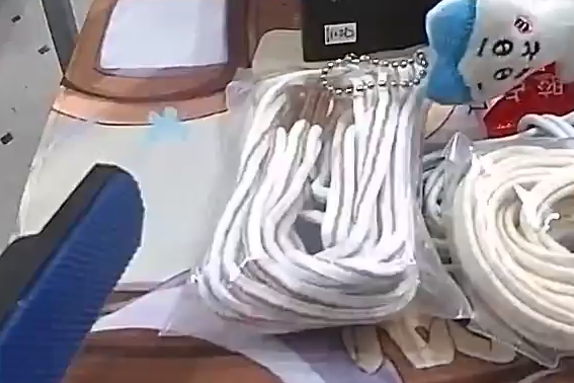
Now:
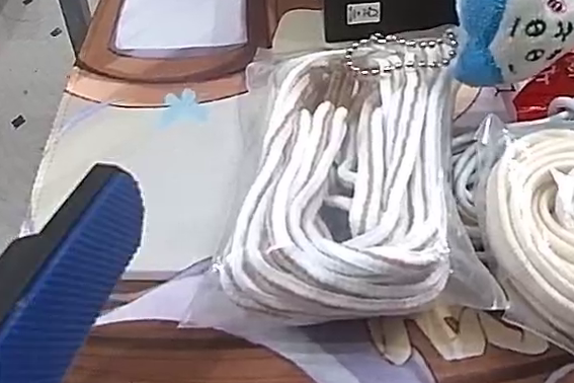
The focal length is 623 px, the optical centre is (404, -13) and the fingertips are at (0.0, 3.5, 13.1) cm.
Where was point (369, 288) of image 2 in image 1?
[340, 298]
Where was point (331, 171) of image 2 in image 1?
[305, 186]
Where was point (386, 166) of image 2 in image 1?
[357, 181]
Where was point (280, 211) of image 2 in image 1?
[256, 224]
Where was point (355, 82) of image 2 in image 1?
[330, 101]
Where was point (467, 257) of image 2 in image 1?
[433, 269]
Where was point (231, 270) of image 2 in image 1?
[209, 280]
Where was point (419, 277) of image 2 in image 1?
[388, 287]
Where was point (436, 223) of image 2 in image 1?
[404, 236]
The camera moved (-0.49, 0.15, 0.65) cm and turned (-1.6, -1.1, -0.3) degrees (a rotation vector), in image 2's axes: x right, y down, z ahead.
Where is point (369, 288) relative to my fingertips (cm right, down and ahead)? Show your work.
Same point in image 1: (340, 298)
Lens distortion: too large to triangulate
Depth ~ 12.5 cm
Right of the camera ~ -0.8 cm
Down from the camera ~ 6.6 cm
From the fingertips = (right, down, depth) - fingertips = (-0.8, 6.6, 12.5) - (0.0, 3.5, 13.1) = (-0.8, 3.1, -0.6) cm
Between the fingers? no
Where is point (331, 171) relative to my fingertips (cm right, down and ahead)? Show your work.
Same point in image 1: (305, 186)
Lens distortion: too large to triangulate
Depth ~ 15.6 cm
Right of the camera = (x - centre x) * depth / focal length = (331 - 404) * 15.6 / 623 = -1.8 cm
Down from the camera = (y - centre y) * depth / focal length = (171 - (-13)) * 15.6 / 623 = 4.6 cm
From the fingertips = (right, down, depth) - fingertips = (-1.8, 4.6, 15.6) - (0.0, 3.5, 13.1) = (-1.8, 1.1, 2.5) cm
Between the fingers? no
